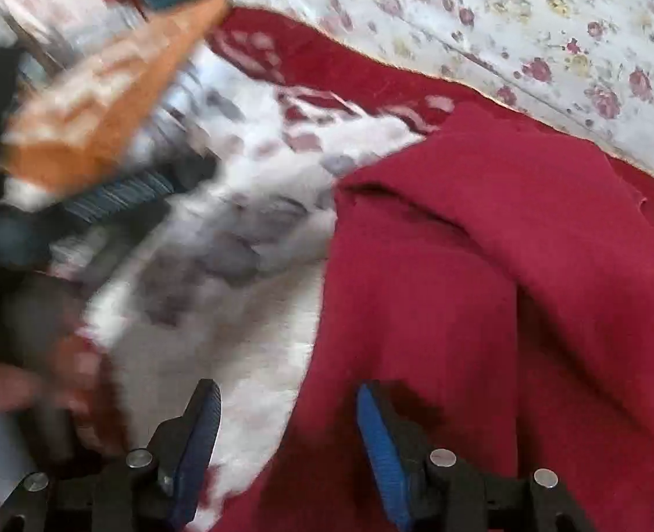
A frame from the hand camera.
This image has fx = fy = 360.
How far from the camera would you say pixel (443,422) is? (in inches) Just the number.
4.2
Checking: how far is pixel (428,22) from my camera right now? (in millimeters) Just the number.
332
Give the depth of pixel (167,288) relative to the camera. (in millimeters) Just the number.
210
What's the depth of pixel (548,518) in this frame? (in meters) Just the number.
0.050
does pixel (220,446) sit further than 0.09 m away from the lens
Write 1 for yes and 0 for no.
1
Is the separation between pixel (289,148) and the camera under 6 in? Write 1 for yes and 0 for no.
0
